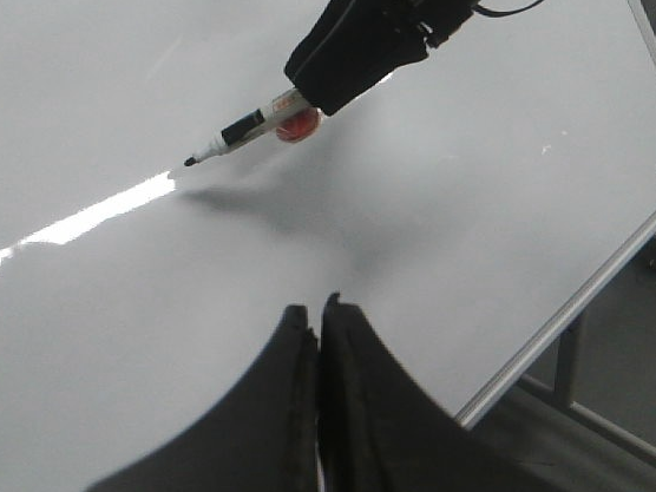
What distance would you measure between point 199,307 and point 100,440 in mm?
93

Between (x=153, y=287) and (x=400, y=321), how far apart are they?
0.624 feet

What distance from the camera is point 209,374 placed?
374 mm

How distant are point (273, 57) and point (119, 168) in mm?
140

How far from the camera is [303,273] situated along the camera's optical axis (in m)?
0.414

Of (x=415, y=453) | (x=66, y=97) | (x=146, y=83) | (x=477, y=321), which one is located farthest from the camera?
(x=477, y=321)

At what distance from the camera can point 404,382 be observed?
91mm

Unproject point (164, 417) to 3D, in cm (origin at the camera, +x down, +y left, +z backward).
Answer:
(10.3, 9.9, -35.8)

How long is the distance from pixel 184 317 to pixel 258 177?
108mm

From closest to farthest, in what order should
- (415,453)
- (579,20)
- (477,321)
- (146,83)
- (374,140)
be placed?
(415,453), (146,83), (374,140), (477,321), (579,20)

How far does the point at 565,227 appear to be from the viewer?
1.826 ft

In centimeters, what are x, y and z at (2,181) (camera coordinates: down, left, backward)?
(-3.6, 18.2, -32.4)

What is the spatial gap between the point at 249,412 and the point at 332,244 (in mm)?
349

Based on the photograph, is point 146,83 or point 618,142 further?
point 618,142

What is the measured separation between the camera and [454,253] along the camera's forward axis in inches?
19.05

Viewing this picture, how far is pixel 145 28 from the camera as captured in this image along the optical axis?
0.372 m

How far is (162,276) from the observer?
0.365m

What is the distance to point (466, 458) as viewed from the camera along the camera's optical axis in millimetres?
70

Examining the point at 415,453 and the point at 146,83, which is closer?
the point at 415,453

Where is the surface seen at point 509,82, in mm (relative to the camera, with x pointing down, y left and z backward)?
(-153, -169, -534)

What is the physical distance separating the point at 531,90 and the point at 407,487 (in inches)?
21.66

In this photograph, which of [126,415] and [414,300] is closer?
[126,415]

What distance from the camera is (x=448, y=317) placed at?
0.475 meters
